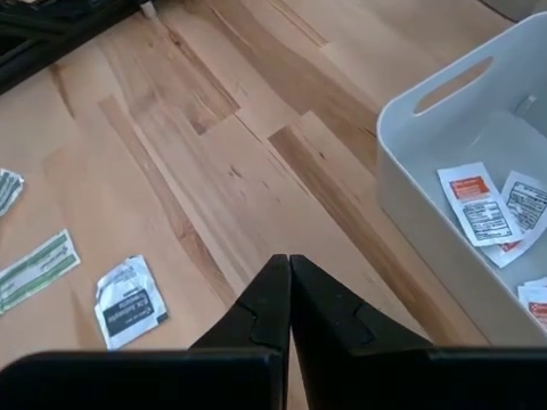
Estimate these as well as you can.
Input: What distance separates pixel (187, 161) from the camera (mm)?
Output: ~305 mm
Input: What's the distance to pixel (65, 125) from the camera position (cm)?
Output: ~33.8 cm
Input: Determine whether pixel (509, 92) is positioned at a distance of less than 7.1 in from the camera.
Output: no
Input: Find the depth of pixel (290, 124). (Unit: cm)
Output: ~30.6 cm
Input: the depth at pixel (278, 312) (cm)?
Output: ~7.0 cm
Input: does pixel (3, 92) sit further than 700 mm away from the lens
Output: no
